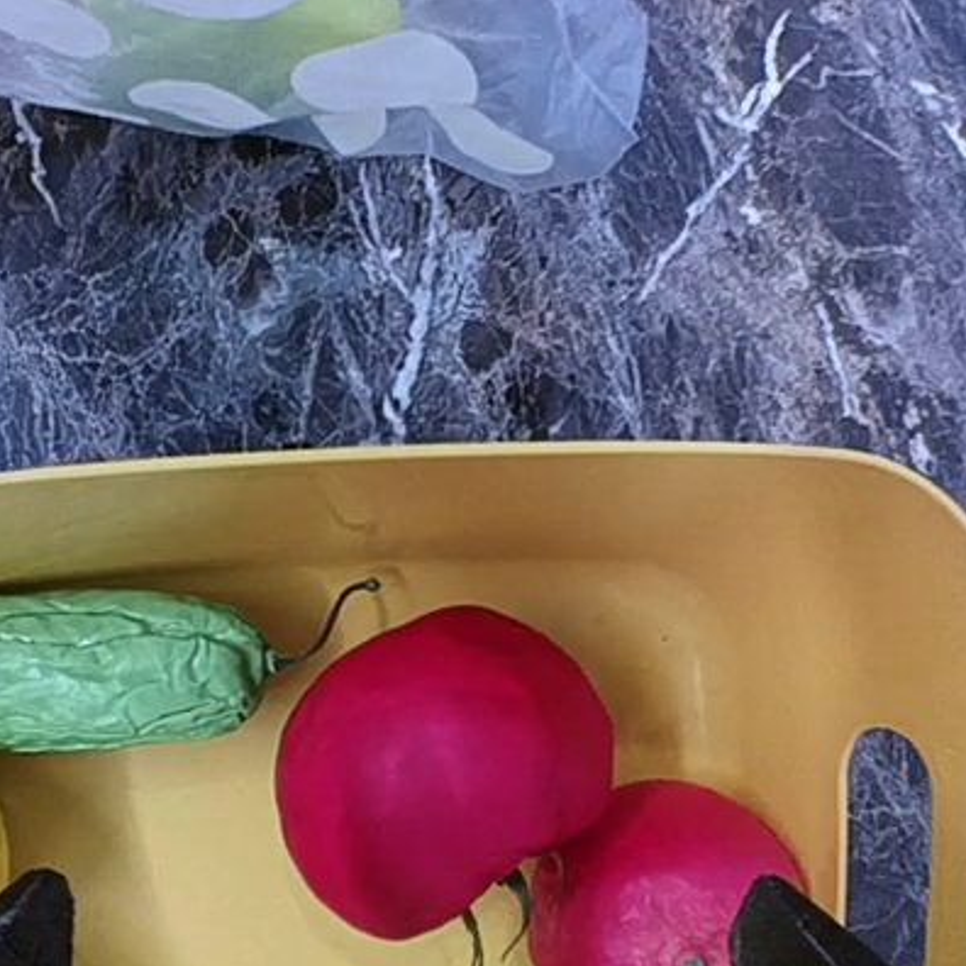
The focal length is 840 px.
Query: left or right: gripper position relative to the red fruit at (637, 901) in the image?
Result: Left
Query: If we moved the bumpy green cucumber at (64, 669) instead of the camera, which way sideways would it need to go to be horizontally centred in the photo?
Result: Right
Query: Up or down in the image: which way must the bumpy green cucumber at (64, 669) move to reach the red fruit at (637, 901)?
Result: Down
